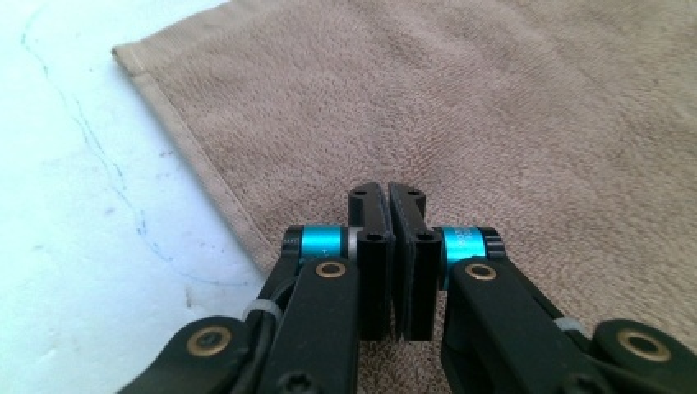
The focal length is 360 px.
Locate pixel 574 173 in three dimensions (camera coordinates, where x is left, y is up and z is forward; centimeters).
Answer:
(-7.6, 0.8, 11.9)

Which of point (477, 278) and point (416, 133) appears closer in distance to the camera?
point (477, 278)

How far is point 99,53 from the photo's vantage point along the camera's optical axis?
5.82 inches

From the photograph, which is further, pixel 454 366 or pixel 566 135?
pixel 566 135

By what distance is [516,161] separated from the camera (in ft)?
0.394

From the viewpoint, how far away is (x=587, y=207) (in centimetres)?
10.9

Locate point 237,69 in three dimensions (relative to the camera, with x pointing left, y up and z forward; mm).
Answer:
(46, 53, 147)

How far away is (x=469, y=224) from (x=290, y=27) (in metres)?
0.120

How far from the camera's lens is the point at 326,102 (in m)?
0.141

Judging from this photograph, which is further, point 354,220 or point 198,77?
point 198,77

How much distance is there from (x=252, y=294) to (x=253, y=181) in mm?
39

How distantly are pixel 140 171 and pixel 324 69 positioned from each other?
0.266ft

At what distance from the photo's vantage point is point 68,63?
14.4 cm

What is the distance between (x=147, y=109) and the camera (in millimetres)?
135

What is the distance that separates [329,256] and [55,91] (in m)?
0.135

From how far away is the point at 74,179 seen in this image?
0.119 m

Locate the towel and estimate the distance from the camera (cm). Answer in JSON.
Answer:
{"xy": [493, 105], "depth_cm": 14.3}

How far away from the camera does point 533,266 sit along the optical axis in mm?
97
